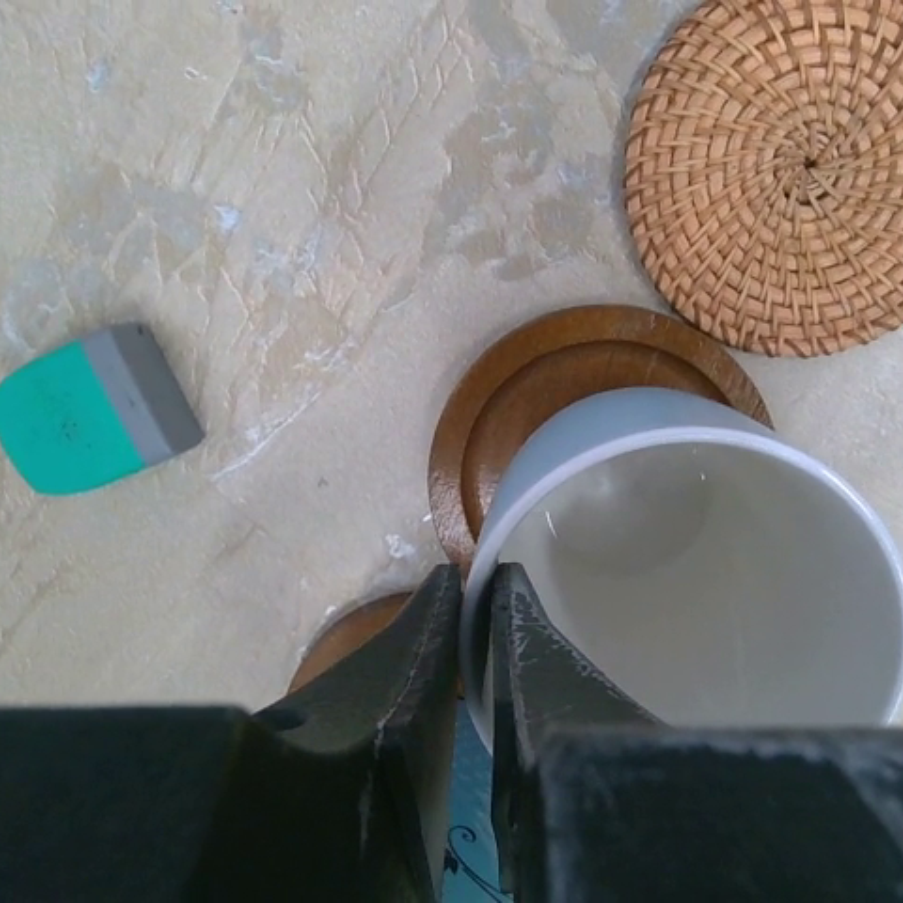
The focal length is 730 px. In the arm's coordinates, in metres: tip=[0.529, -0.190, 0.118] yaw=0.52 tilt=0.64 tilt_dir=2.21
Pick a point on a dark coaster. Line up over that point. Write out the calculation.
Dark coaster: at (559, 367)
Where the gripper would land: (511, 484)
Gap right in the image: about 0.014 m
Gap up in the image: about 0.037 m
Image right, in the arm's axes = (cos(yaw), sin(yaw)) = (cos(0.52), sin(0.52)) = (0.868, 0.497)
Image up, in the arm's axes = (-sin(yaw), cos(yaw)) = (-0.497, 0.868)
Move = gap right * image right + gap up * image up = 0.014 * (0.868, 0.497) + 0.037 * (-0.497, 0.868) = (-0.006, 0.039) m
New position = tip + move = (0.529, -0.190) + (-0.006, 0.039) = (0.523, -0.151) m
Length of the move = sqrt((-0.006)^2 + 0.039^2) = 0.039 m
Lined up to begin with (within 0.02 m)? 0.039 >= 0.02, so no
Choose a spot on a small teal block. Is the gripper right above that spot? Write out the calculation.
Small teal block: at (87, 407)
Where the gripper would land: (511, 484)
Gap right in the image: about -0.127 m
Gap up in the image: about 0.024 m
Image right, in the arm's axes = (cos(yaw), sin(yaw)) = (cos(0.52), sin(0.52)) = (0.868, 0.497)
Image up, in the arm's axes = (-sin(yaw), cos(yaw)) = (-0.497, 0.868)
Move = gap right * image right + gap up * image up = -0.127 * (0.868, 0.497) + 0.024 * (-0.497, 0.868) = (-0.122, -0.042) m
New position = tip + move = (0.529, -0.190) + (-0.122, -0.042) = (0.407, -0.232) m
Length of the move = sqrt((-0.122)^2 + (-0.042)^2) = 0.129 m
Lined up (within 0.02 m)? 0.129 >= 0.02, so no
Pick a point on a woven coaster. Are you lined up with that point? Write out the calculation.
Woven coaster: at (813, 170)
Where the gripper would land: (511, 484)
Gap right in the image: about 0.086 m
Gap up in the image: about 0.095 m
Image right, in the arm's axes = (cos(yaw), sin(yaw)) = (cos(0.52), sin(0.52)) = (0.868, 0.497)
Image up, in the arm's axes = (-sin(yaw), cos(yaw)) = (-0.497, 0.868)
Move = gap right * image right + gap up * image up = 0.086 * (0.868, 0.497) + 0.095 * (-0.497, 0.868) = (0.027, 0.125) m
New position = tip + move = (0.529, -0.190) + (0.027, 0.125) = (0.556, -0.065) m
Length of the move = sqrt(0.027^2 + 0.125^2) = 0.128 m
Lined up (within 0.02 m)? 0.128 >= 0.02, so no
